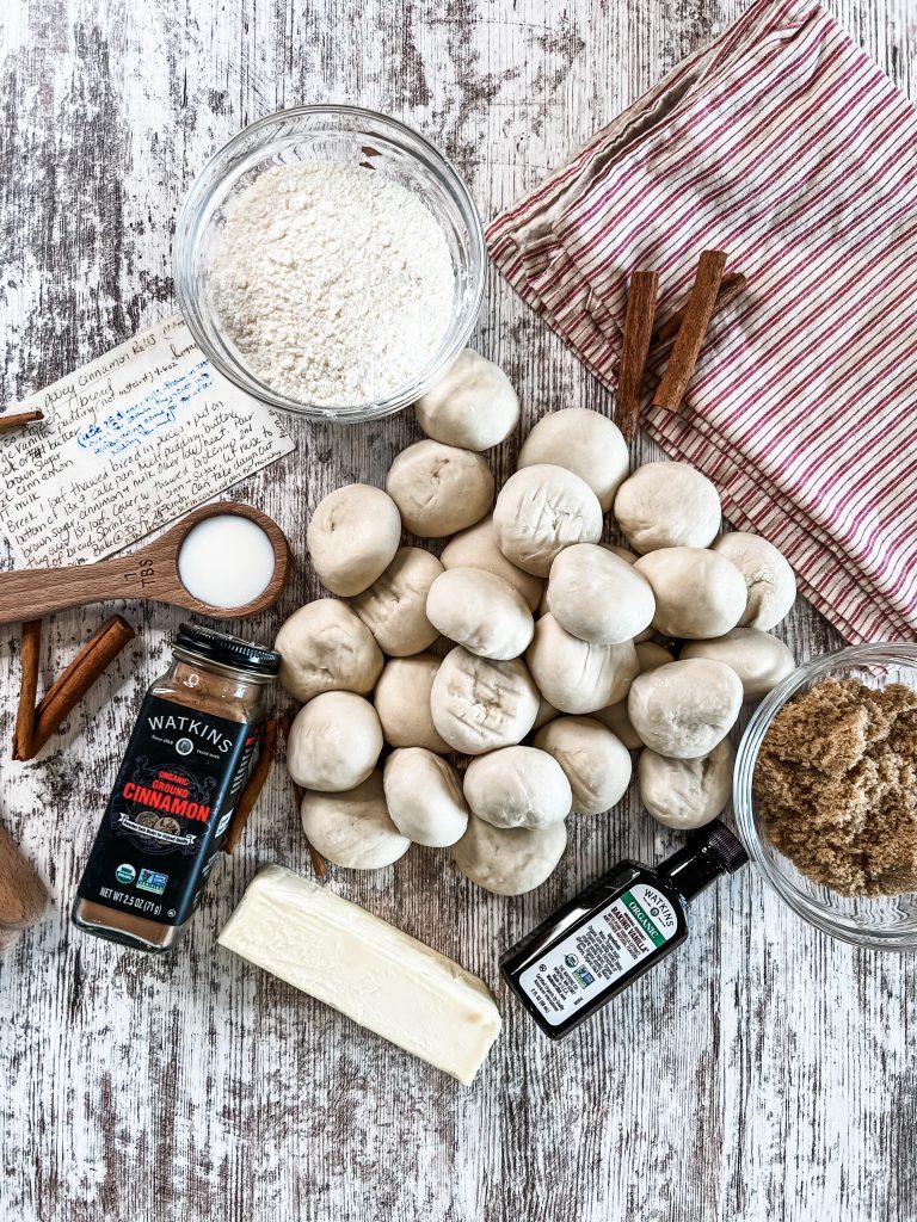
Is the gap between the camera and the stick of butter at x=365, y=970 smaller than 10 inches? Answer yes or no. no
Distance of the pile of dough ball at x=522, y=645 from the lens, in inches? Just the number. 18.3
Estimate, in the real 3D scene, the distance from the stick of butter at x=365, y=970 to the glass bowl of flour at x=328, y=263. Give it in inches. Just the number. 11.3
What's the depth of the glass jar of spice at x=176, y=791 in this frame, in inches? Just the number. 18.1
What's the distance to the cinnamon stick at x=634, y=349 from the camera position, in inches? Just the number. 19.0
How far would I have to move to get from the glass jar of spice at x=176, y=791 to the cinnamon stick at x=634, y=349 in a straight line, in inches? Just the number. 10.1
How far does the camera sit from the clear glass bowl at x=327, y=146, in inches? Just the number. 19.1
